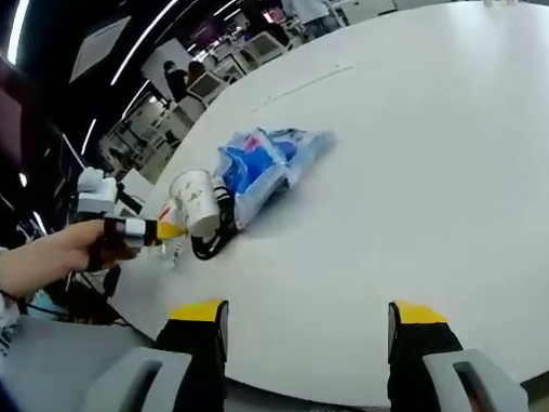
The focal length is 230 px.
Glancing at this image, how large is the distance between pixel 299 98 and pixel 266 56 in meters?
2.495

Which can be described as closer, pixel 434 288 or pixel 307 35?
pixel 434 288

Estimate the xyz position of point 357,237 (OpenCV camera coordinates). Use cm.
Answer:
(7.5, 2.9, 19.7)

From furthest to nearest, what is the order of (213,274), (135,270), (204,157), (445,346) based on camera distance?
(204,157) > (135,270) > (213,274) > (445,346)

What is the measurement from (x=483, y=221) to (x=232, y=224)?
11.04 inches

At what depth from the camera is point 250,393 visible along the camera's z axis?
6.50 inches

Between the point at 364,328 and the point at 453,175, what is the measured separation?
0.160 meters

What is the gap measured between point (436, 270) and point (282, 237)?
16.2 cm

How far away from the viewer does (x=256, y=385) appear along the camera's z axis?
0.534 ft

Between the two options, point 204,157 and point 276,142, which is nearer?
point 276,142

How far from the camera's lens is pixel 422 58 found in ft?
0.987

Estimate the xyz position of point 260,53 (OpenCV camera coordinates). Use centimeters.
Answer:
(-22.6, -185.6, 234.8)

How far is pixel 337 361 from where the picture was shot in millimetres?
142

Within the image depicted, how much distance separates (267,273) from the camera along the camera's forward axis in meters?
0.235

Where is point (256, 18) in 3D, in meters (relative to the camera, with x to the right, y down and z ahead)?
(-0.318, -2.316, 2.140)

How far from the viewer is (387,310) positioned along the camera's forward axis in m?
0.144

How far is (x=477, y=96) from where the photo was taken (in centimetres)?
18.5

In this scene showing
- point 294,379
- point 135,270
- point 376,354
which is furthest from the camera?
point 135,270

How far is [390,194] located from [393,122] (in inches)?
4.63

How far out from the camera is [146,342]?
304 millimetres

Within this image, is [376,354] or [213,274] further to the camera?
[213,274]

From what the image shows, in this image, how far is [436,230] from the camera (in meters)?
0.152

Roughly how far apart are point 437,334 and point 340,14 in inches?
129.29
